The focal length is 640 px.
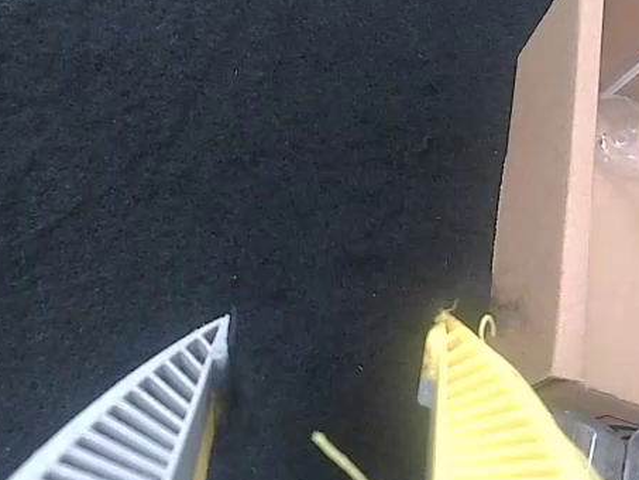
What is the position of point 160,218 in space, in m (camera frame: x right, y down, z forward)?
(-0.054, -0.007, 0.217)

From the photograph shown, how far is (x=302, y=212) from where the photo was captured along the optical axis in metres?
0.23

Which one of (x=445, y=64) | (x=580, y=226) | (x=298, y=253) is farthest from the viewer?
(x=445, y=64)

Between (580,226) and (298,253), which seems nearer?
(580,226)

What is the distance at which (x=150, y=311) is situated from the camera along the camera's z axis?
201 mm

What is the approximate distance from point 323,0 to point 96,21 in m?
0.10

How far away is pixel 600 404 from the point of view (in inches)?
6.37

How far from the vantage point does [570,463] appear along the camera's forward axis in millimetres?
86

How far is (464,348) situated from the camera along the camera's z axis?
108 mm

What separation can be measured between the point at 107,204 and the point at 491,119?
0.503 feet

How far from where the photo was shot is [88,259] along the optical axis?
0.21m

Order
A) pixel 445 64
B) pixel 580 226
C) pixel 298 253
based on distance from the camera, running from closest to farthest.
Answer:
pixel 580 226 < pixel 298 253 < pixel 445 64

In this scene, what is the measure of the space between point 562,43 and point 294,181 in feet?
0.35

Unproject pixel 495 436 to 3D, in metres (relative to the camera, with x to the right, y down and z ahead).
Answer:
(0.025, 0.027, 0.090)

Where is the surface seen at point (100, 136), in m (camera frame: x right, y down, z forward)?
(-0.078, -0.037, 0.229)

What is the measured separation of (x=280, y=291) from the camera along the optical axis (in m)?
0.21

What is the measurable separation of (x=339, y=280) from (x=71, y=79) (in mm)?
125

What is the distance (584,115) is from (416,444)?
113 mm

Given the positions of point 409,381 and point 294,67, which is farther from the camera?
point 294,67

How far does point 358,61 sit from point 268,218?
0.09 m

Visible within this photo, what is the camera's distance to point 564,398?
166mm

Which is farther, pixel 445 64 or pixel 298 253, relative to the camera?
pixel 445 64

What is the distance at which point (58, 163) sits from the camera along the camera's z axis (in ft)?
0.72
